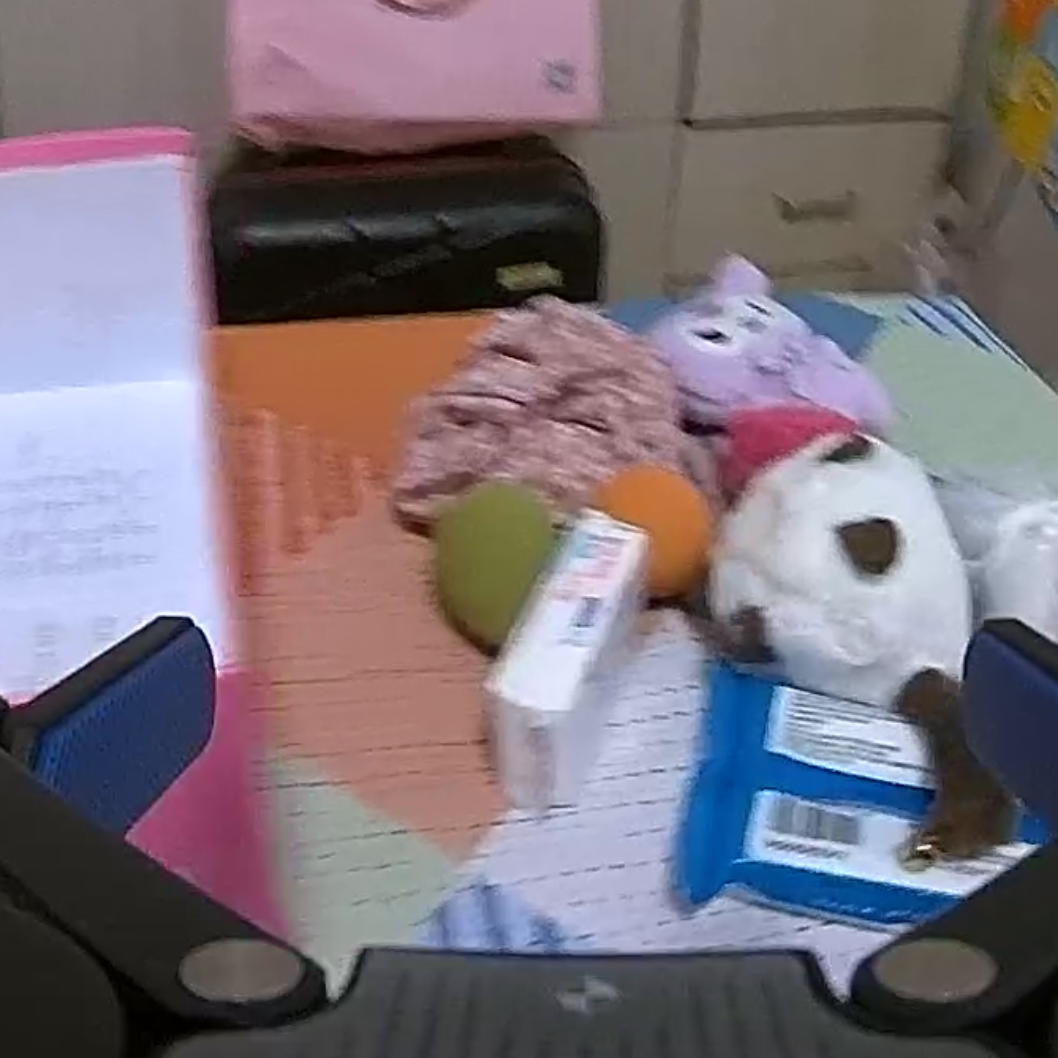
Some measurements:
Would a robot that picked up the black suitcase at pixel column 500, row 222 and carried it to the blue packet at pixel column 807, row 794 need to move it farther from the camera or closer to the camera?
closer
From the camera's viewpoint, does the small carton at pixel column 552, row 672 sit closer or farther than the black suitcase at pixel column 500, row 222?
closer
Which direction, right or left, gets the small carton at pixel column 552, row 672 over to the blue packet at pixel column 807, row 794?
right
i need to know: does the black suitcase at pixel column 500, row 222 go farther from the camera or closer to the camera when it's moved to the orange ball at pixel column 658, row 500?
closer
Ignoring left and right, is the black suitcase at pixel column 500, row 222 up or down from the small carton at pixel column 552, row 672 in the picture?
up
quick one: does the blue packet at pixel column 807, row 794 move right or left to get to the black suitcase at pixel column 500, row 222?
left
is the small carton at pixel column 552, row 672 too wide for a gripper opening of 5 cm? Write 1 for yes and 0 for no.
0
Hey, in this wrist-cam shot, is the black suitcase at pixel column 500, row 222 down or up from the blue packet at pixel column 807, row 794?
up
